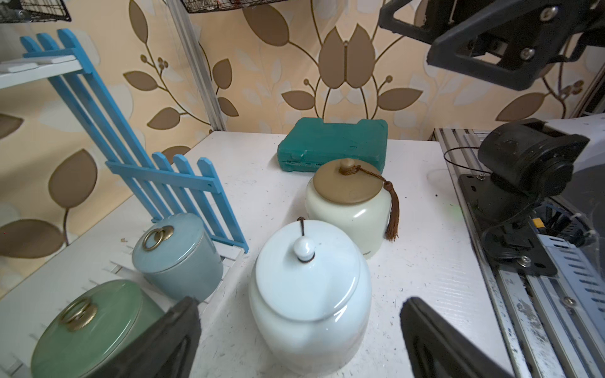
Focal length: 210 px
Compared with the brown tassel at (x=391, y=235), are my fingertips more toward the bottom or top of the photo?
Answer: The fingertips are nearer the bottom of the photo than the brown tassel at (x=391, y=235).
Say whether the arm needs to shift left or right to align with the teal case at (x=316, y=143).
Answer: Right, I think.
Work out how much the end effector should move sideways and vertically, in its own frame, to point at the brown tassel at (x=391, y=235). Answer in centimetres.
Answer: Go 14 cm to the right and 12 cm down.
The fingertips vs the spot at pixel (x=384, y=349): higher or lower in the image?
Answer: The fingertips are higher in the image.
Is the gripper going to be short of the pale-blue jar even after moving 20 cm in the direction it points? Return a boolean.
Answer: false
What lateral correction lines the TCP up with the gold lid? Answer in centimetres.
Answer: Just about 6 cm to the right.
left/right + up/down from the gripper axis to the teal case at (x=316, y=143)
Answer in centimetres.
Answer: The alignment correction needed for the teal case at (x=316, y=143) in the gripper's frame is 3 cm to the right and 5 cm down.
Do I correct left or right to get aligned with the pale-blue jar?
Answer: Left, I think.
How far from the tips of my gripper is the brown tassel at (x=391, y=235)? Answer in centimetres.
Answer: 27 cm, roughly.
